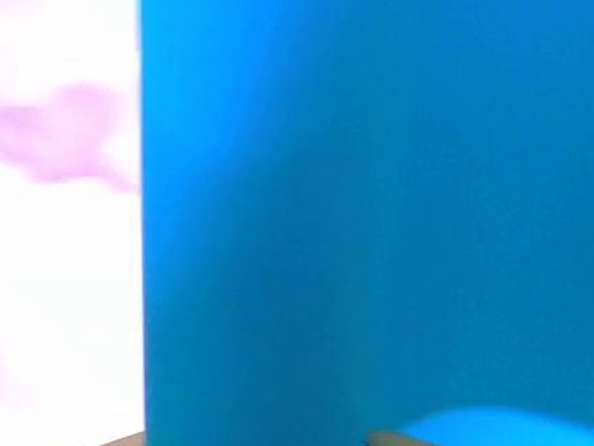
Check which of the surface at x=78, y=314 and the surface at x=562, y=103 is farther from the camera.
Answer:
Between the surface at x=562, y=103 and the surface at x=78, y=314, the one that lies farther from the camera is the surface at x=78, y=314.
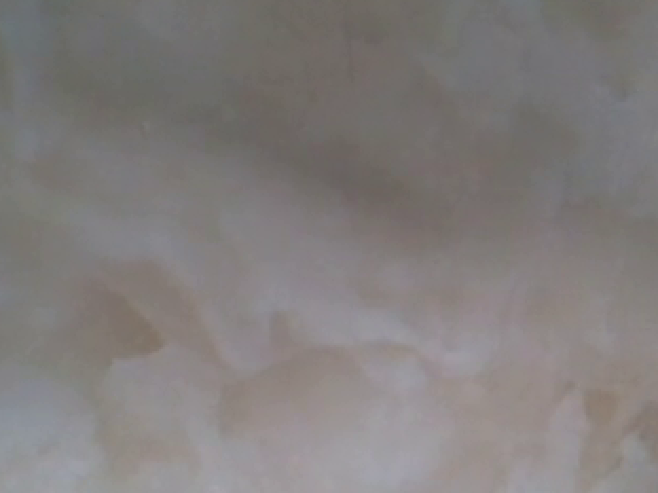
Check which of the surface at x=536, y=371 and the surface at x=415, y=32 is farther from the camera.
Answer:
Between the surface at x=415, y=32 and the surface at x=536, y=371, the one that lies farther from the camera is the surface at x=536, y=371.
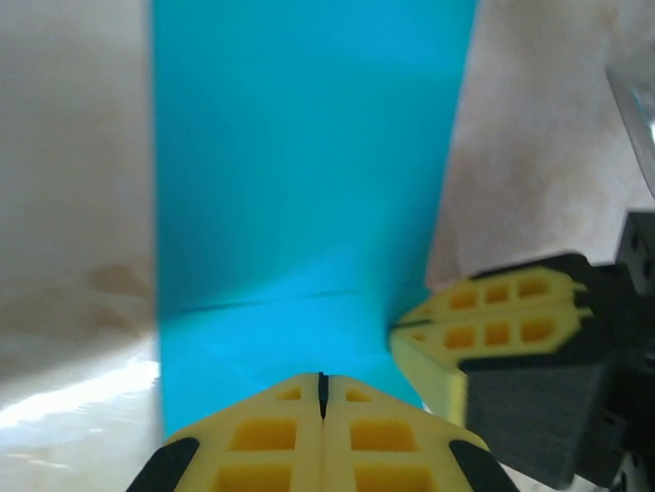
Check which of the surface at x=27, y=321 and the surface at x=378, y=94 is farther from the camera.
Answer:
Between the surface at x=378, y=94 and the surface at x=27, y=321, the one that lies farther from the camera is the surface at x=378, y=94.
